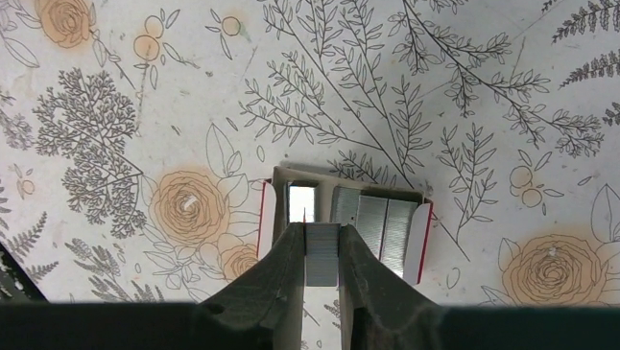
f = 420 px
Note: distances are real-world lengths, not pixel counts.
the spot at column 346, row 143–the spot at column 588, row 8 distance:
11 cm
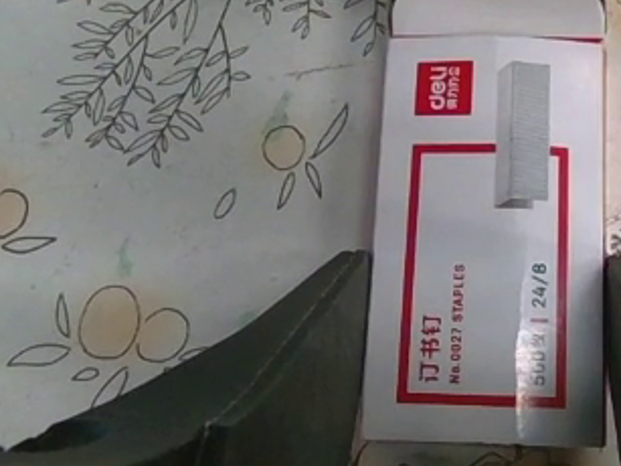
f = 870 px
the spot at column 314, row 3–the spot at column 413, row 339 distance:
7 cm
